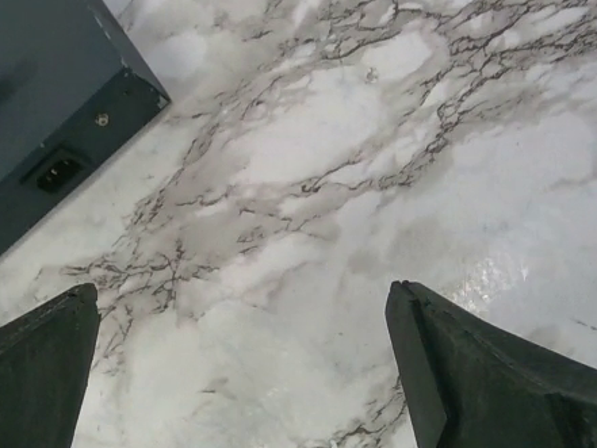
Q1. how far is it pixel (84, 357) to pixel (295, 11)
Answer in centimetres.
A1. ~21.5 centimetres.

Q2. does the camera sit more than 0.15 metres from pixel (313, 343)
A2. Yep.

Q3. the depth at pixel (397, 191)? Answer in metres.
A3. ~0.240 metres.

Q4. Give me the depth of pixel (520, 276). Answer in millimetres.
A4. ~215 millimetres.

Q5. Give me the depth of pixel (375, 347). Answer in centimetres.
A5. ~22.6 centimetres.

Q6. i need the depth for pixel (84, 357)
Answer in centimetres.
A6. ~13.5 centimetres.

